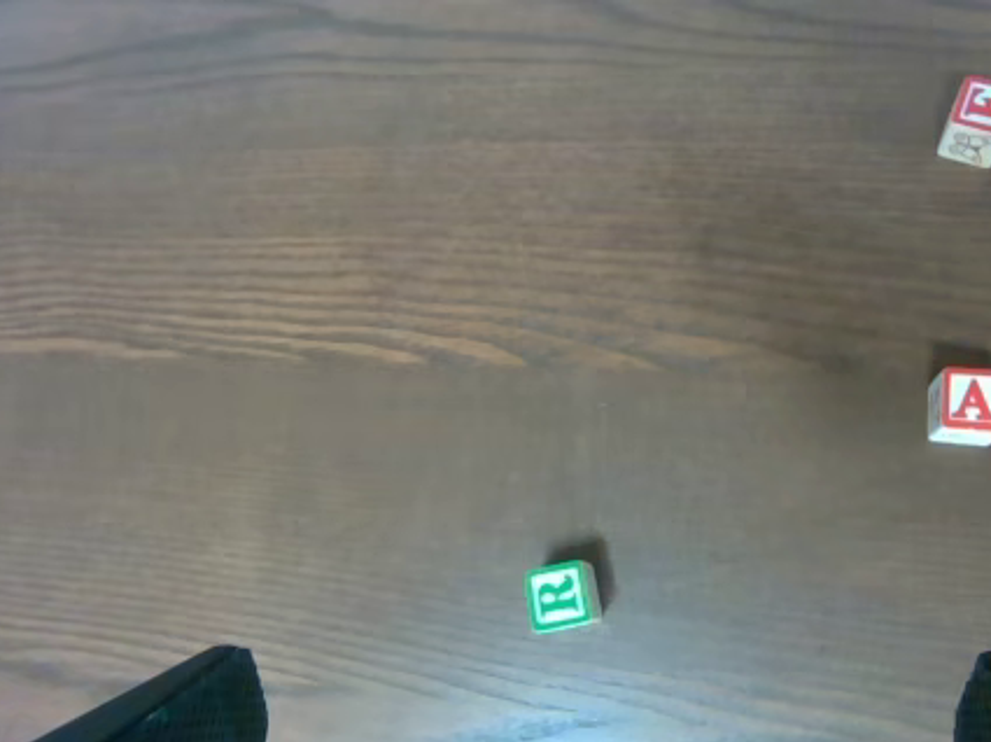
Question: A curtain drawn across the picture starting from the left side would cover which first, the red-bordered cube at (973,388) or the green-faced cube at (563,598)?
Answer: the green-faced cube

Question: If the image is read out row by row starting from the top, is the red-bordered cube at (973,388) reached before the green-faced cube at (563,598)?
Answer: yes

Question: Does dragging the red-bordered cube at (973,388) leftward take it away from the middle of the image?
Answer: no

